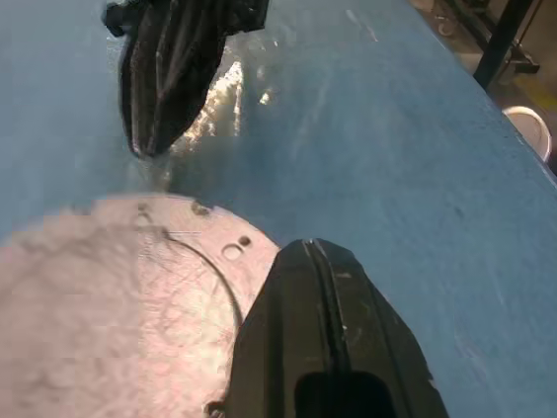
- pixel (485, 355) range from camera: 0.13 m.
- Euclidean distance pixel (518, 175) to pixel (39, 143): 0.23 m.
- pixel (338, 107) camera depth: 0.21 m.
